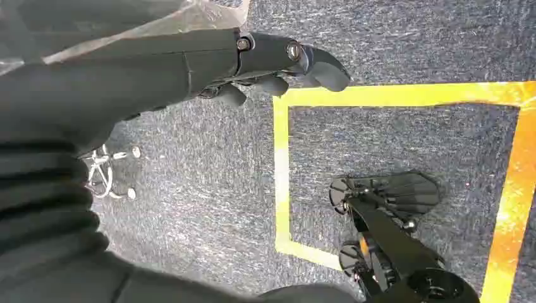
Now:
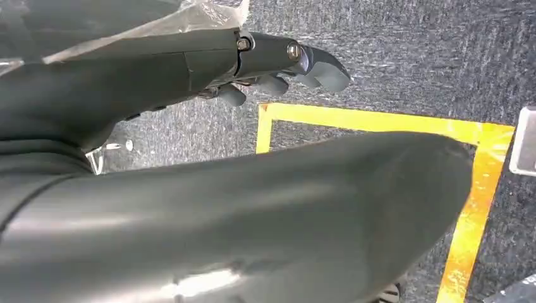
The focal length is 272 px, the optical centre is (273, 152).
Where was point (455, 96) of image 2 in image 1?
[491, 56]
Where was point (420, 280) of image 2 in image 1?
[466, 253]
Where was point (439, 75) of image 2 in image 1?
[471, 36]
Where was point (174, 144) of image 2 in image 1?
[184, 145]
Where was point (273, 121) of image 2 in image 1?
[290, 108]
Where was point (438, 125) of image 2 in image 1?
[473, 91]
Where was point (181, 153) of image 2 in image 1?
[193, 154]
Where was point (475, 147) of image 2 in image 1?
[517, 108]
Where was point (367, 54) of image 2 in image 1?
[387, 24]
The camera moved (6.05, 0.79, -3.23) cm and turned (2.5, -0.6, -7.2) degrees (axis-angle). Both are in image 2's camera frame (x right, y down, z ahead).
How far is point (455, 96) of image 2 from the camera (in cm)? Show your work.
Match in image 1: (491, 56)
Lens distortion: small
Corrected for the turn = (491, 56) rotated by (-2.5, 0.6, 7.2) degrees = (503, 96)
Parallax in x = 503 - 455 = 48 px
Pixels from centre = 503 - 273 = 230 px
Depth = (focal length * move right - pixels from centre * move ahead) / parallax = (272 * 6.05 - 230 * (-3.23)) / 48 = (1645.6 - (-742.9)) / 48 = 2388.5 / 48 = 49.8 cm
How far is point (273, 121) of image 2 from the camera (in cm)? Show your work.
Match in image 1: (290, 108)
Lens distortion: small
Corrected for the turn = (290, 108) rotated by (-2.5, 0.6, 7.2) degrees = (297, 123)
Parallax in x = 297 - 273 = 24 px
Pixels from centre = 297 - 273 = 24 px
Depth = (focal length * move right - pixels from centre * move ahead) / parallax = (272 * 6.05 - 24 * (-3.23)) / 24 = (1645.6 - (-77.52)) / 24 = 1723.12 / 24 = 71.8 cm
